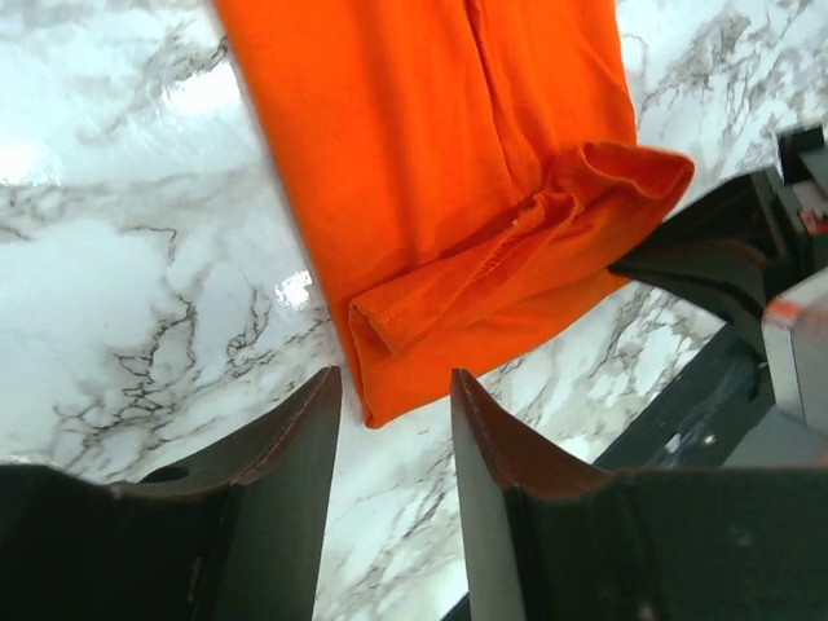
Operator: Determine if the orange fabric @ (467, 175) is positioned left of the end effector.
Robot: Nope
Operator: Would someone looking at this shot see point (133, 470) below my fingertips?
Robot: Yep
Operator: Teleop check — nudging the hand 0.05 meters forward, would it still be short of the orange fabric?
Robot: Yep
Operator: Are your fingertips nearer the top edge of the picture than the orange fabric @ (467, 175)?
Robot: Nope
